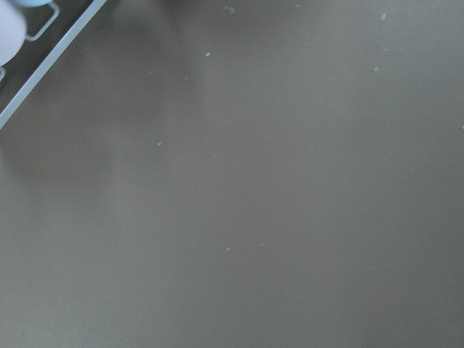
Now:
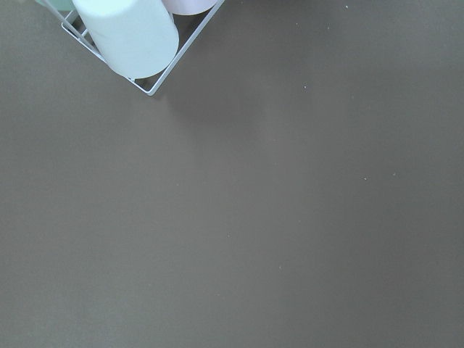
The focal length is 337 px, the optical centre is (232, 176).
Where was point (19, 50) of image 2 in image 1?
out of view
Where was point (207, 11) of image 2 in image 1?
[44, 57]
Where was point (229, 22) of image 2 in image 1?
[73, 69]
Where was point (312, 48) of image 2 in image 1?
[168, 100]
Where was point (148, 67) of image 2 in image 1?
out of view
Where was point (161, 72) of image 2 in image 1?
out of view
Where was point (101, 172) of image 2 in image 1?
out of view
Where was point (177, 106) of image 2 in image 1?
[11, 164]
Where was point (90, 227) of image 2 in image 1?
out of view
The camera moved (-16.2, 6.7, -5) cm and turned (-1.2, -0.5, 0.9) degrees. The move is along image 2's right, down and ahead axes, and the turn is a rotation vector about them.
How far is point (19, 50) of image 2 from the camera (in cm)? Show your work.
In image 1: out of view, so can't triangulate
Estimated depth ≈ 40.0 cm
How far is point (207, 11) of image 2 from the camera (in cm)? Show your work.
In image 1: (44, 57)
Lens distortion: small
Corrected for the turn = (44, 57) rotated by (1.2, 0.5, -0.9) degrees = (45, 53)
Parallax in x = 45 - 207 = -162 px
Pixels from centre = 45 - 232 = -187 px
Depth = (focal length · move right - pixels from centre · move ahead) / parallax = (337 · (-16.2) - (-187) · (-5)) / (-162) = (-5459.4 - 935) / (-162) = -6394.4 / (-162) = 39.5 cm
